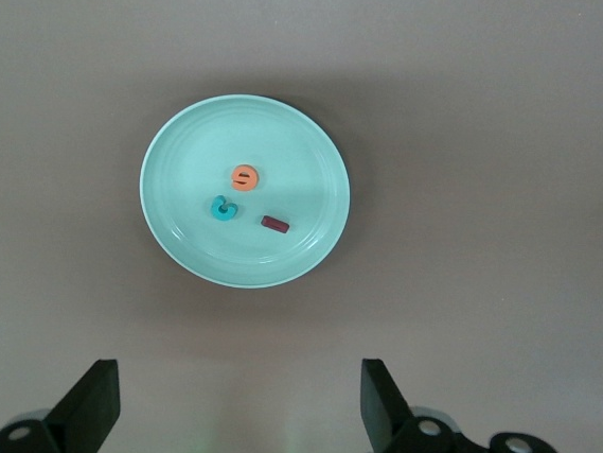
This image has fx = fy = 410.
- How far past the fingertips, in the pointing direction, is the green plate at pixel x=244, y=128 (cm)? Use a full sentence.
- Looking down the gripper's axis, the fingertips are behind the green plate at pixel x=244, y=128 by 22.8 cm.
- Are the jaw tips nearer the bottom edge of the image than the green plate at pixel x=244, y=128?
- Yes.
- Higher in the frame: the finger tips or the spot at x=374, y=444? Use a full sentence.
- The finger tips are higher in the frame.
